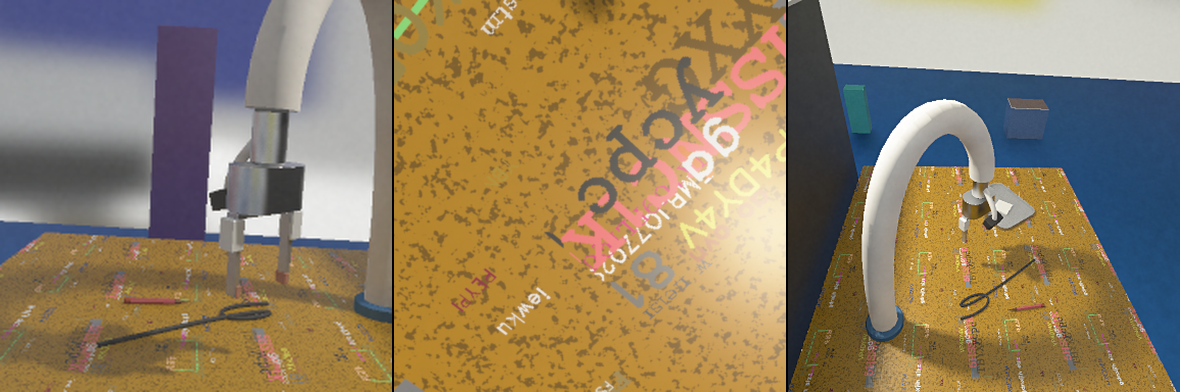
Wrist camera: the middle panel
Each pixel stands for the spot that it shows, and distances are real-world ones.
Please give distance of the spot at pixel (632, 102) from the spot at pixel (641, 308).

Around 0.077 meters.

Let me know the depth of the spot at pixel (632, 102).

0.185 meters from the camera.

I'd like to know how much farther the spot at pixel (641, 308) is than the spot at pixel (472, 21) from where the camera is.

About 0.035 meters further away.

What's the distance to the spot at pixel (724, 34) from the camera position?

I'd estimate 0.177 meters.

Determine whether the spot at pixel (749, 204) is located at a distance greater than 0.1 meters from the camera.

yep

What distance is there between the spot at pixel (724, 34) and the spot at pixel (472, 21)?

~0.077 meters

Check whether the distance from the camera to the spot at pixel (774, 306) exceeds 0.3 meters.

nope

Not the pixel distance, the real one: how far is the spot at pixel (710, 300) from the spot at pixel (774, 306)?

Roughly 0.024 meters in a straight line.

